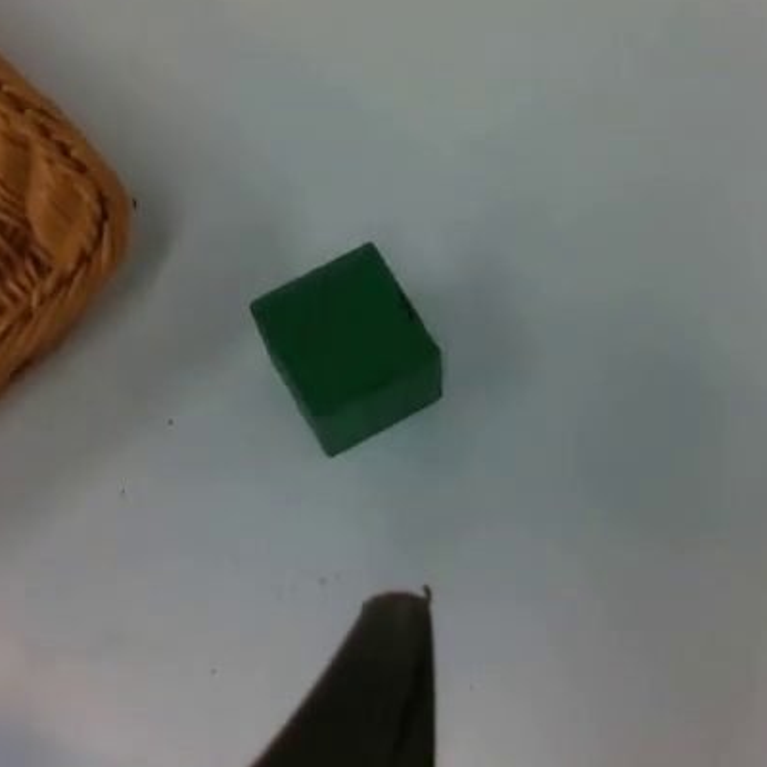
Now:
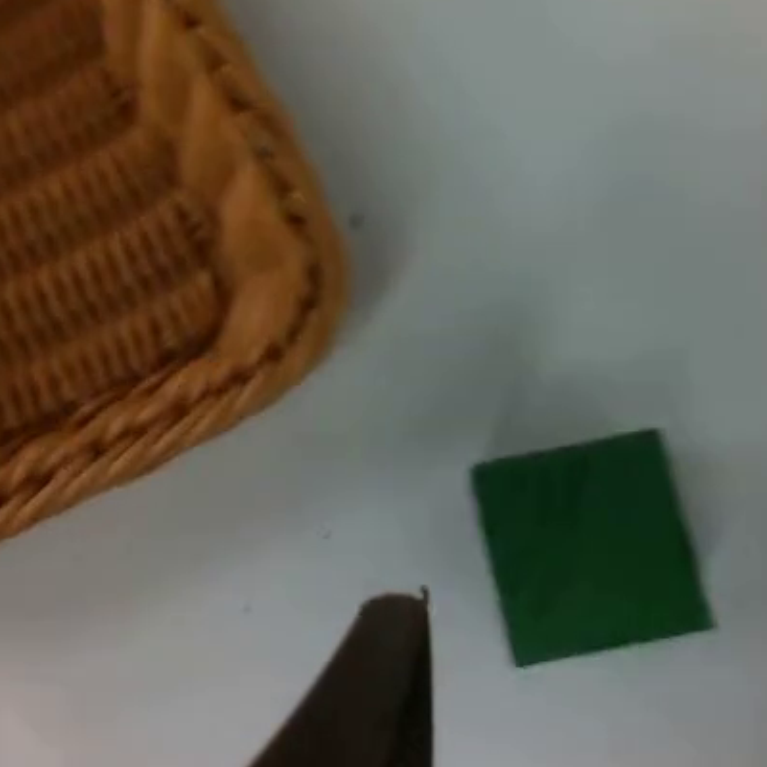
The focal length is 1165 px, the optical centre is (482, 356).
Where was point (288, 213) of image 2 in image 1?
[74, 162]
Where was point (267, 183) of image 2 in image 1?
[54, 150]
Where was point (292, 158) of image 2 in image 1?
[65, 133]
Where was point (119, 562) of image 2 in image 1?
[17, 482]
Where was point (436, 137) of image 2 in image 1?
[178, 133]
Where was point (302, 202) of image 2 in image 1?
[81, 154]
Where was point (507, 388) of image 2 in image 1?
[277, 283]
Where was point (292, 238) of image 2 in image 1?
[79, 177]
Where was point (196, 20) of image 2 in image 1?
out of view
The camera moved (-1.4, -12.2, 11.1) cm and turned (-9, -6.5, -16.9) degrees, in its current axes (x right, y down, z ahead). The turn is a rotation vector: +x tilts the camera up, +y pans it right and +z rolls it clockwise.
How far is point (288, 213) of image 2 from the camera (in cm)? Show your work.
In image 1: (74, 162)
Lens distortion: small
With the camera's turn undone = (74, 162) rotated by (9, 6.5, 16.9) degrees = (302, -116)
Parallax in y = -116 − 213 = -329 px
Pixels from centre = -116 − 356 = -472 px
Depth = (focal length × move down − pixels from centre × move ahead) ÷ parallax = (1165 × (-12.2) − (-472) × 11.1) ÷ (-329) = (-14213 − (-5239.2)) ÷ (-329) = -8973.8 ÷ (-329) = 27.3 cm
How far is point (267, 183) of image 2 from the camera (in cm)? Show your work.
In image 1: (54, 150)
Lens distortion: small
With the camera's turn undone = (54, 150) rotated by (9, 6.5, 16.9) degrees = (286, -134)
Parallax in y = -134 − 183 = -317 px
Pixels from centre = -134 − 356 = -490 px
Depth = (focal length × move down − pixels from centre × move ahead) ÷ parallax = (1165 × (-12.2) − (-490) × 11.1) ÷ (-317) = (-14213 − (-5439)) ÷ (-317) = -8774 ÷ (-317) = 27.7 cm
